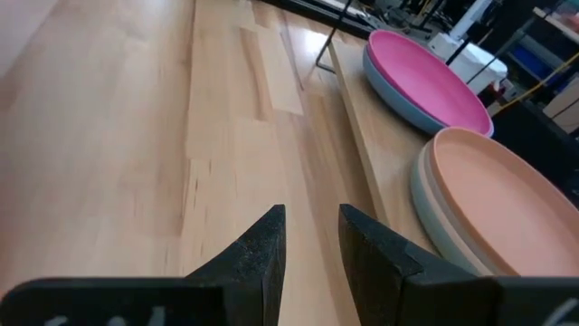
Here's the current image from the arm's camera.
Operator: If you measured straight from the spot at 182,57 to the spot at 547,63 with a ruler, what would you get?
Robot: Around 431.6 cm.
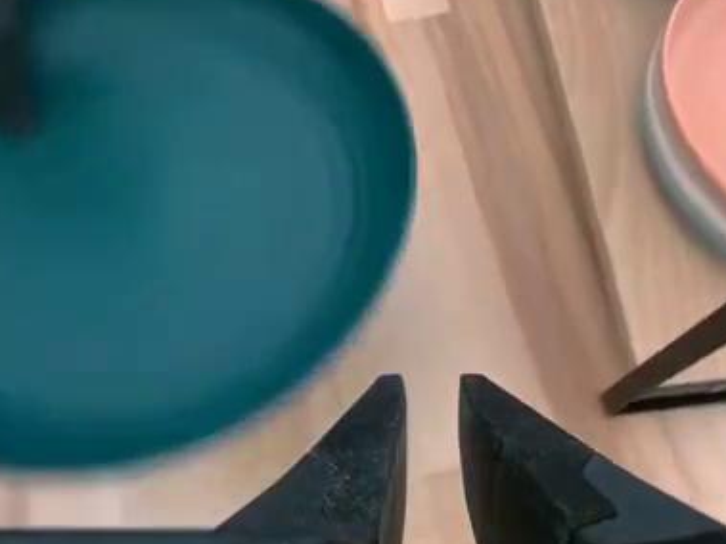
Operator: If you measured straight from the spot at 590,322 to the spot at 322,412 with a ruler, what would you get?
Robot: Around 14.1 cm.
